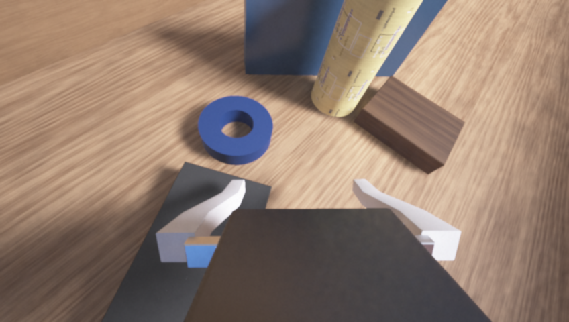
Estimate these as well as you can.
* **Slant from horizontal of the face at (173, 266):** 0°
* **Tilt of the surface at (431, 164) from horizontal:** 90°
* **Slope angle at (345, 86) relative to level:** 90°
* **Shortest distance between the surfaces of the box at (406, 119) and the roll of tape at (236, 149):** 9.7 centimetres
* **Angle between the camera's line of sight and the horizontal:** 61°
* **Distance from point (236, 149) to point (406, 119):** 18.2 centimetres
